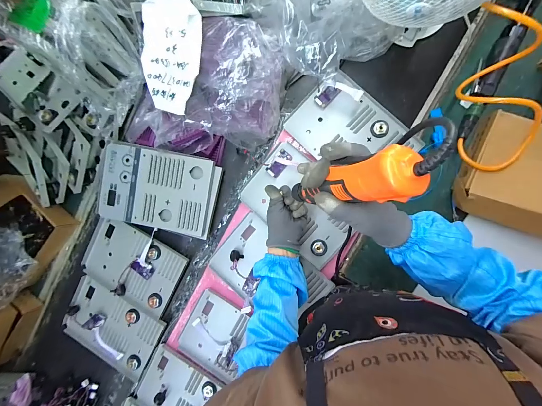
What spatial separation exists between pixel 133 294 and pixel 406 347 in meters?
0.66

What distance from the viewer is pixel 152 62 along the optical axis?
1.712 feet

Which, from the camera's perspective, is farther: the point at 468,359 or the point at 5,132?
the point at 5,132

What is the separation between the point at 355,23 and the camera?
0.53 meters

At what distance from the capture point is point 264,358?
38.2 centimetres

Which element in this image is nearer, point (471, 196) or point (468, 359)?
point (468, 359)

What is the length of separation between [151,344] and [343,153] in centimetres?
69.7

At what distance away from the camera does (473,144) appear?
1.775 feet

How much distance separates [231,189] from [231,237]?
0.12 meters

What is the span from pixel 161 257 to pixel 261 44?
54.3cm

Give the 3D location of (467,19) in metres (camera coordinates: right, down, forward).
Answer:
(0.414, -0.387, 0.536)

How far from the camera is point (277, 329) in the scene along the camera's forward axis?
1.407 ft

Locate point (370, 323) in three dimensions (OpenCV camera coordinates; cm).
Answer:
(11.2, 13.6, 28.5)

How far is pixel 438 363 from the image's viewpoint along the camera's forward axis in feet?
0.71

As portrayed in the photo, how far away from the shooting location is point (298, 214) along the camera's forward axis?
494mm

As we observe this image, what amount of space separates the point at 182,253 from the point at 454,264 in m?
0.57

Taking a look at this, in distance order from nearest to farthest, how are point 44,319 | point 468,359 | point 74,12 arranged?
1. point 468,359
2. point 74,12
3. point 44,319

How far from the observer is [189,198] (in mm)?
596

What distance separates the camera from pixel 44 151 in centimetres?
68.7

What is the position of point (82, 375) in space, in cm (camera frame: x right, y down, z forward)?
(-51.2, 46.9, 69.1)

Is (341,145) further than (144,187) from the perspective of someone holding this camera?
No

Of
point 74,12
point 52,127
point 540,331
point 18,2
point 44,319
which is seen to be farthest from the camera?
point 44,319

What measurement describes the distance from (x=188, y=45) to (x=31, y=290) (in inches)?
28.81
